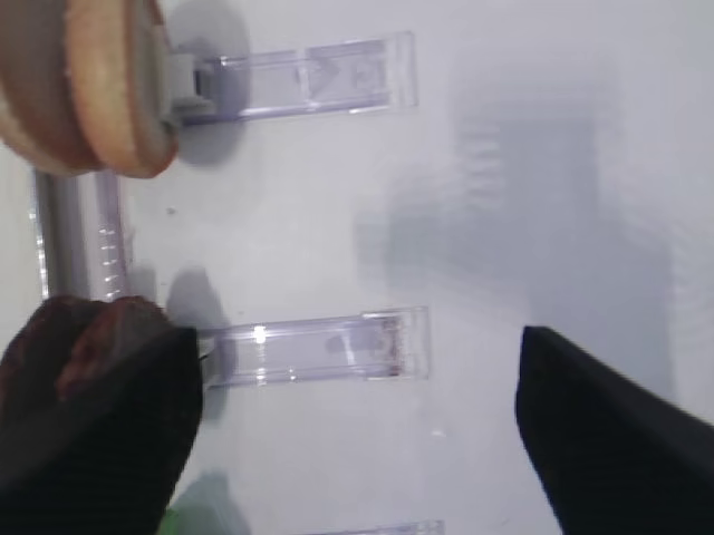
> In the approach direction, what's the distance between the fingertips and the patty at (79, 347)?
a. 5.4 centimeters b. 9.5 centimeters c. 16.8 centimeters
b. 9.5 centimeters
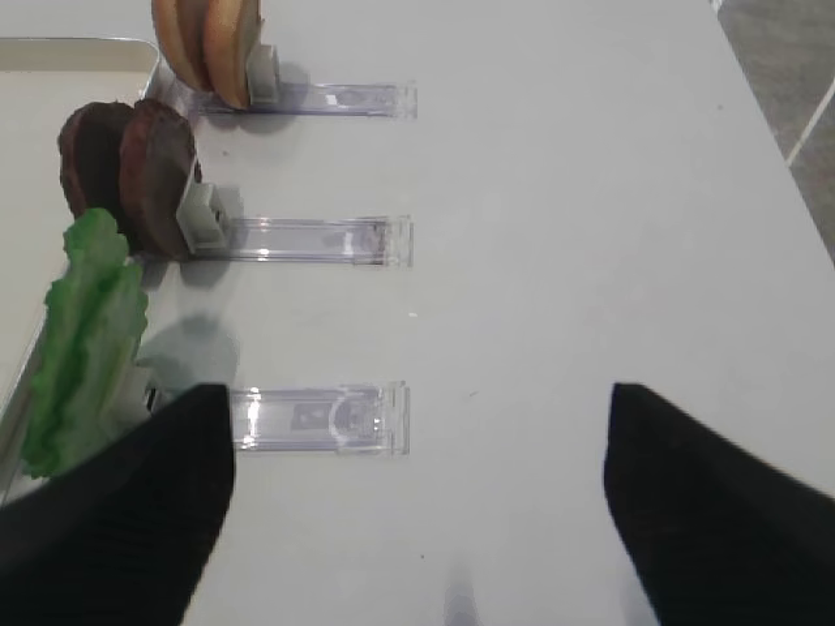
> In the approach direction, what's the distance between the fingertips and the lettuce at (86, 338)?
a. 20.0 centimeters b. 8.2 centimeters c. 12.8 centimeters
c. 12.8 centimeters
